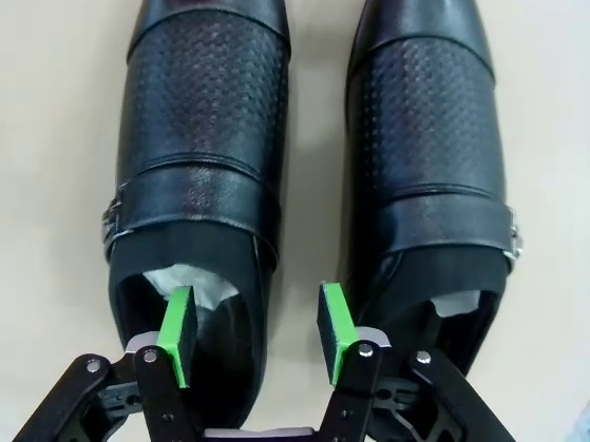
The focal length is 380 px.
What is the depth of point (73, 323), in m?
0.252
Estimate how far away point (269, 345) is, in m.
0.246
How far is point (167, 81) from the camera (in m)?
0.153
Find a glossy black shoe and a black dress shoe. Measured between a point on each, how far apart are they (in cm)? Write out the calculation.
Glossy black shoe: at (432, 241), depth ≈ 13.0 cm
Black dress shoe: at (192, 219), depth ≈ 13.6 cm
Offset in the image plane ≈ 8.8 cm
Depth offset = 13.6 - 13.0 = 0.6 cm
Total distance = sqrt(offset in the image plane^2 + depth offset^2) = sqrt(8.8^2 + 0.6^2) = 8.8 cm
